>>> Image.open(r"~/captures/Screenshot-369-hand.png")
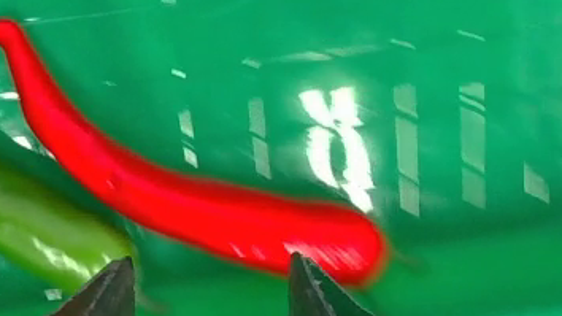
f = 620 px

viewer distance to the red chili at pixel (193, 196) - 21.8cm
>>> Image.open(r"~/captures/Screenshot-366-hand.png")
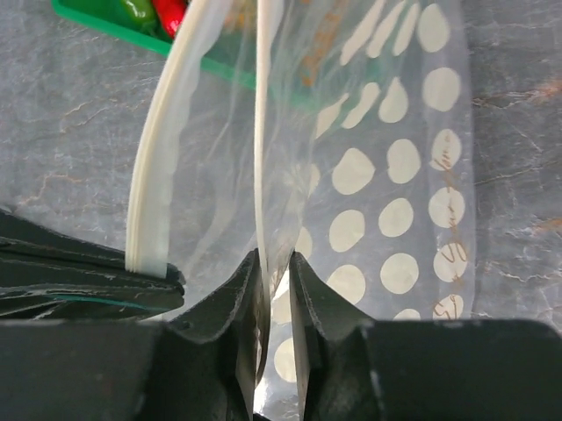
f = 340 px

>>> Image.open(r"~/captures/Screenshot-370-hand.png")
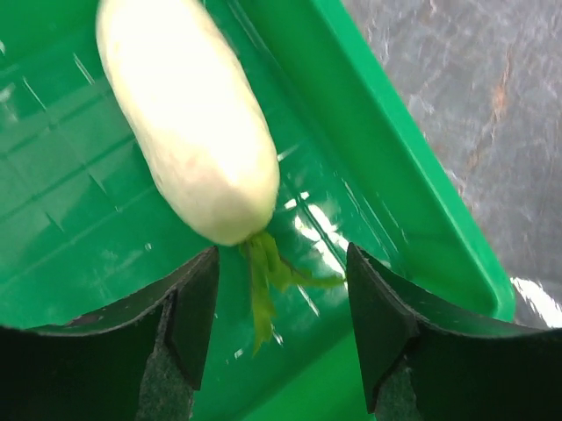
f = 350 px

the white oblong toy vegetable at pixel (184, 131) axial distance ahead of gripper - 3.3cm
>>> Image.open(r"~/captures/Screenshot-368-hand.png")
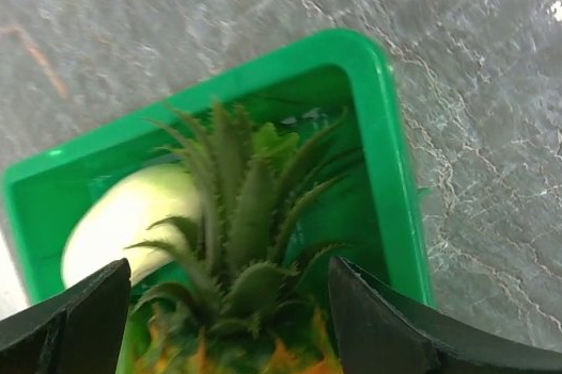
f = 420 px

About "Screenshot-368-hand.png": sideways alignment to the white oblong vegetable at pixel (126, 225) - 5.3cm to the left
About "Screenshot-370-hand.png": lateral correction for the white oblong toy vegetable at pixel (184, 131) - 3.9cm to the left
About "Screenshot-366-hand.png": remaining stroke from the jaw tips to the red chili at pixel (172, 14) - 27.5cm
